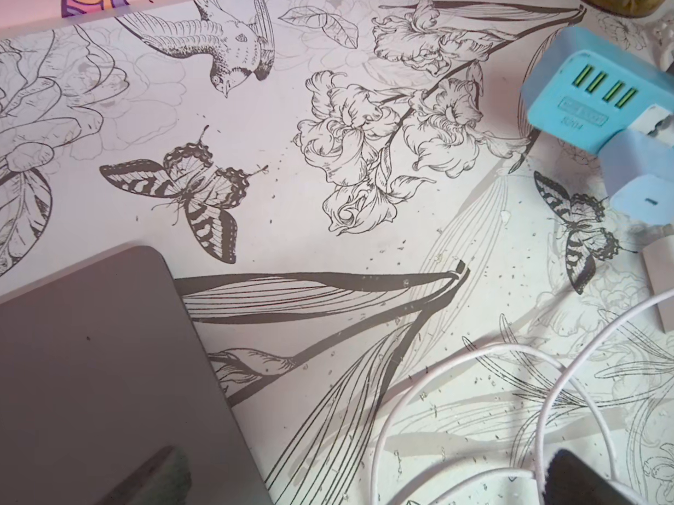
Operator: Give the depth of the dark laptop at column 30, row 383 relative to the camera.
a. 34.0 cm
b. 16.2 cm
Robot: b.
Operator: Estimate how far the dark laptop at column 30, row 383 sits to the left or right of the gripper tips.
a. 14.8 cm to the left
b. 14.8 cm to the right
Robot: a.
